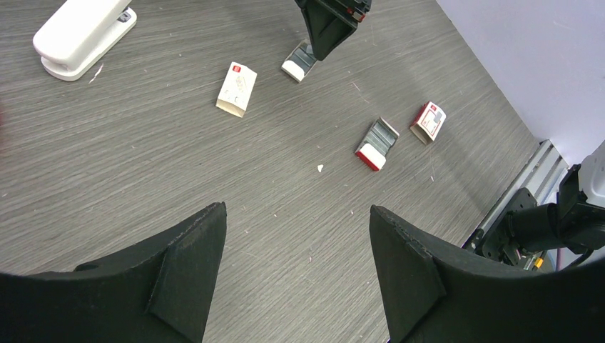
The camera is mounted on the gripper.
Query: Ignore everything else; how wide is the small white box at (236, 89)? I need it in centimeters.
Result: From the image, the width of the small white box at (236, 89) is estimated at 3.0 cm.
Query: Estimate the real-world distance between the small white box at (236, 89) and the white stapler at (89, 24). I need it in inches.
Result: The Euclidean distance from the small white box at (236, 89) to the white stapler at (89, 24) measures 5.3 in.
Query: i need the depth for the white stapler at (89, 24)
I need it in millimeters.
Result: In camera coordinates, the white stapler at (89, 24) has a depth of 257 mm.
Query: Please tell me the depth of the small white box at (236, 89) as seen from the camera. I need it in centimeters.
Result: The z-distance from the camera to the small white box at (236, 89) is 32.6 cm.
